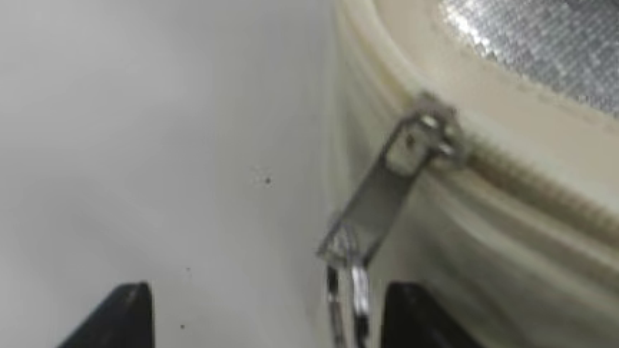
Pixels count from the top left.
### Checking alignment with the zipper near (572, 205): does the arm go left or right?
Right

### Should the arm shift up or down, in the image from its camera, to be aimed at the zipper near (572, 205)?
Up

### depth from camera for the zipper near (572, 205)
About 8.8 cm

